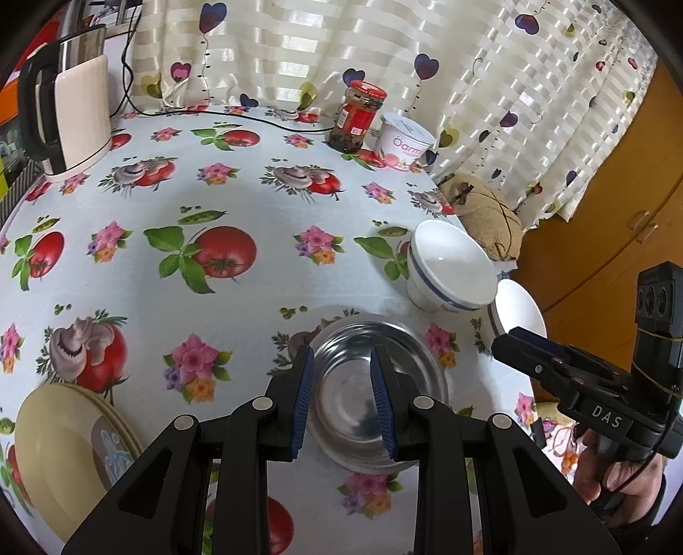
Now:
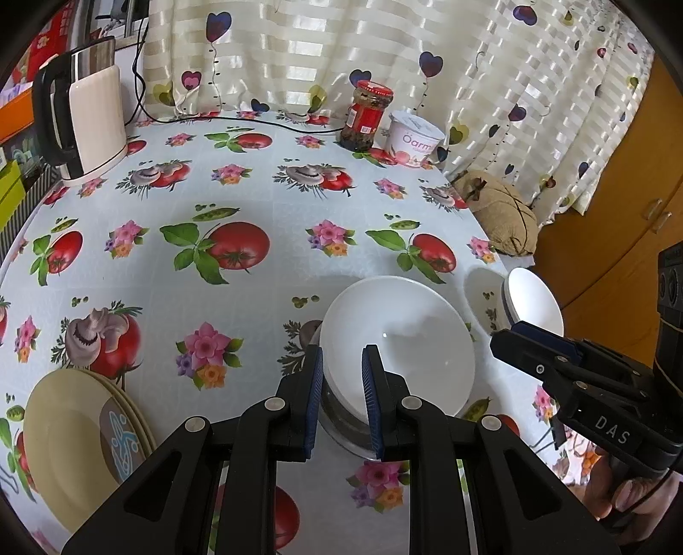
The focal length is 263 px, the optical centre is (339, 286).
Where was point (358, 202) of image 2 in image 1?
[346, 206]
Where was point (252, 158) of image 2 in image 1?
[240, 157]
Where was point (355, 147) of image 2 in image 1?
[344, 148]
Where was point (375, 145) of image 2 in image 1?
[364, 147]
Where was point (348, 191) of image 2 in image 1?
[336, 195]
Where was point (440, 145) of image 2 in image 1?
[429, 149]
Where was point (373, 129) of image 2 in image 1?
[364, 130]
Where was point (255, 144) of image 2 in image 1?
[242, 142]
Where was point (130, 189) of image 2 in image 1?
[114, 187]
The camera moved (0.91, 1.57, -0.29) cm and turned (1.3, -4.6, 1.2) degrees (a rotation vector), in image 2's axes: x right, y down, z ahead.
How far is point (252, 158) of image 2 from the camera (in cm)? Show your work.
Match in image 1: (240, 157)
Lens distortion: too large to triangulate
Depth by eye ≈ 35.4 cm
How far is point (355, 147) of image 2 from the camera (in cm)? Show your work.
Match in image 1: (344, 148)
Lens distortion: too large to triangulate
Depth by eye ≈ 43.7 cm
